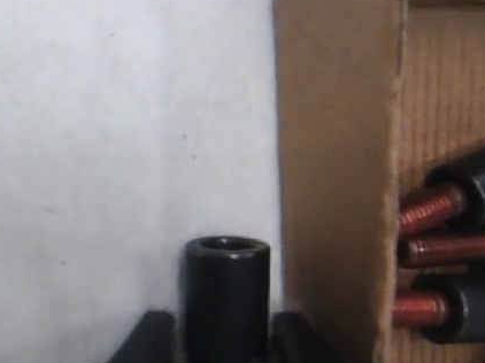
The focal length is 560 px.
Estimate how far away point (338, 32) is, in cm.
9.8
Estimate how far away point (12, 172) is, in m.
0.10
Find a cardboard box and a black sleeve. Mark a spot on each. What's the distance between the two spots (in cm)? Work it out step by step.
Cardboard box: at (333, 176), depth ≈ 10.5 cm
Black sleeve: at (224, 303), depth ≈ 10.5 cm
Gap across the image ≈ 3.1 cm
Depth gap = 10.5 - 10.5 = 0.0 cm
Total distance = √(gap across the image² + depth gap²) = √(3.1² + 0.0²) = 3.1 cm
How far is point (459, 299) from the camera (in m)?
0.13
